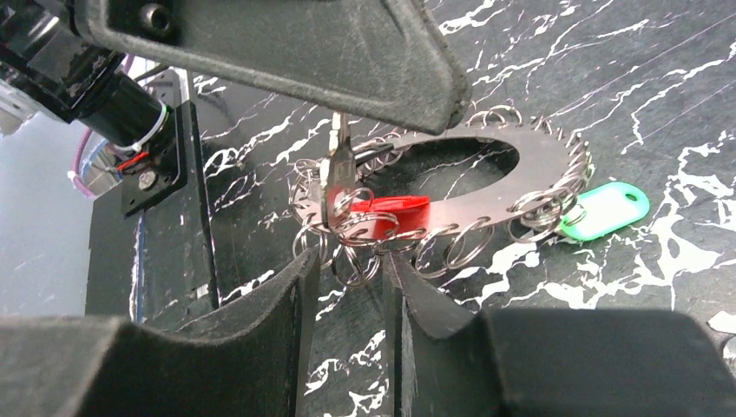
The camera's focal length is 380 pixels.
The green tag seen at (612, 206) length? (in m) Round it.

0.04 m

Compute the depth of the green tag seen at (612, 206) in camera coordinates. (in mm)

182 mm

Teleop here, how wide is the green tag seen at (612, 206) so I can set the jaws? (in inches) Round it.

1 in

